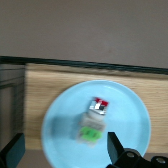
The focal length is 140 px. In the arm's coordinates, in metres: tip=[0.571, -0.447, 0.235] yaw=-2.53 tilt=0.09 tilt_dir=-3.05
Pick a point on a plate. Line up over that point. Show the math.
Plate: at (67, 139)
Where the gripper would land: (66, 110)
Error right in the picture ≈ 0.001 m
Error up in the picture ≈ -0.057 m
Picture right, in the arm's axes = (cos(yaw), sin(yaw)) = (cos(-2.53), sin(-2.53)) = (-0.819, -0.574)
Picture up, in the arm's axes = (-sin(yaw), cos(yaw)) = (0.574, -0.819)
Move = error right · picture right + error up · picture up = 0.001 · (-0.819, -0.574) + (-0.057) · (0.574, -0.819) = (-0.034, 0.046) m
New position = tip + move = (0.571, -0.447) + (-0.034, 0.046) = (0.537, -0.401) m
Length of the move = √((-0.034)² + 0.046²) = 0.057 m
Lined up to begin with (within 0.02 m)? 0.057 ≥ 0.02, so no
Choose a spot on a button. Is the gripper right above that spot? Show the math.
Button: at (91, 134)
Where the gripper would land: (66, 110)
Error right in the picture ≈ 0.044 m
Error up in the picture ≈ -0.045 m
Picture right, in the arm's axes = (cos(yaw), sin(yaw)) = (cos(-2.53), sin(-2.53)) = (-0.819, -0.574)
Picture up, in the arm's axes = (-sin(yaw), cos(yaw)) = (0.574, -0.819)
Move = error right · picture right + error up · picture up = 0.044 · (-0.819, -0.574) + (-0.045) · (0.574, -0.819) = (-0.062, 0.012) m
New position = tip + move = (0.571, -0.447) + (-0.062, 0.012) = (0.509, -0.435) m
Length of the move = √((-0.062)² + 0.012²) = 0.063 m
Lined up (within 0.02 m)? 0.063 ≥ 0.02, so no
